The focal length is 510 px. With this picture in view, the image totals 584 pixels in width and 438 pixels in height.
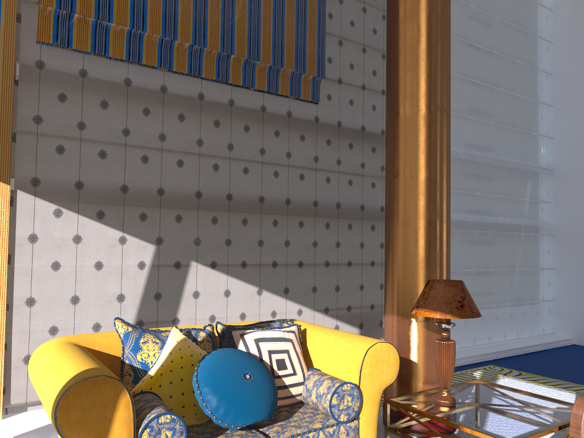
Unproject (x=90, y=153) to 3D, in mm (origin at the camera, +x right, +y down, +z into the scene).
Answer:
(-1706, -567, 4061)

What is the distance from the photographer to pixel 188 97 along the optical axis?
456 centimetres

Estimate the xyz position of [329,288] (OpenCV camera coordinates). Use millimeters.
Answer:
(290, 691, 5417)

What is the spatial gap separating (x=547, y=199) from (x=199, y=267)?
5.65 m

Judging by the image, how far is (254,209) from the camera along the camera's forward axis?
492 centimetres

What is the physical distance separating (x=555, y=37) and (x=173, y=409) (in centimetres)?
802

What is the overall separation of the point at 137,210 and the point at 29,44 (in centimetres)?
148

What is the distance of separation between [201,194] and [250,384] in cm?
243

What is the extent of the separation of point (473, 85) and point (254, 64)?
3303 millimetres

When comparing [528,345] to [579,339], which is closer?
[528,345]

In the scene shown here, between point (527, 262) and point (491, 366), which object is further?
point (527, 262)

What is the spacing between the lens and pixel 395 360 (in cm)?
292

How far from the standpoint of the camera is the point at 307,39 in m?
5.15

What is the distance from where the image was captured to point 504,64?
7130 mm

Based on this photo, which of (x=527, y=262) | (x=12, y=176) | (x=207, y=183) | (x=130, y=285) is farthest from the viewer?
(x=527, y=262)

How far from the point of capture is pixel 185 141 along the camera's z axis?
4.53 metres

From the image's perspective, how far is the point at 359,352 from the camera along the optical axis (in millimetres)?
2858

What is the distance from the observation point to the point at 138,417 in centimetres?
222

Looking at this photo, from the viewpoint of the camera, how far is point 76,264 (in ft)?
13.0

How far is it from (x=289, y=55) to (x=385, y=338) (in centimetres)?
290

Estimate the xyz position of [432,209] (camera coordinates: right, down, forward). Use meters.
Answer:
(0.95, -0.11, 3.72)

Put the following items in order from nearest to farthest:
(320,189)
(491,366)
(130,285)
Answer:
(130,285)
(320,189)
(491,366)
